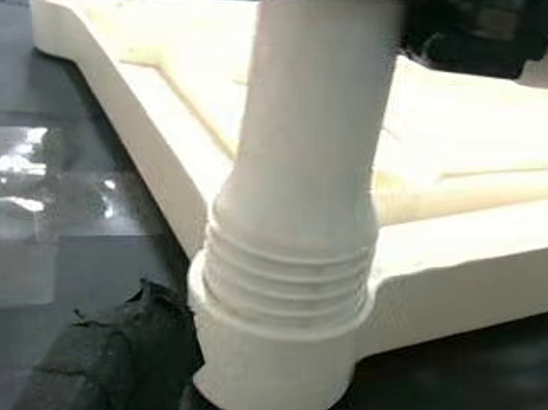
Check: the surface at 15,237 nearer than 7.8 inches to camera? No.
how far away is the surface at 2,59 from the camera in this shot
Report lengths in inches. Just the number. 17.6
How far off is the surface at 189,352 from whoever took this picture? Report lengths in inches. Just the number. 4.1
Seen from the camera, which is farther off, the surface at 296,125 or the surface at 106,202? surface at 106,202
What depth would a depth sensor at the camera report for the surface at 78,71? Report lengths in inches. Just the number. 17.5
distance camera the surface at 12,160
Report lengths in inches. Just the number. 13.3
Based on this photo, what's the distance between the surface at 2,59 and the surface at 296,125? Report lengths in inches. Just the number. 13.2
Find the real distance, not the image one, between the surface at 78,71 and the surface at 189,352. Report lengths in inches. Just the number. 14.7
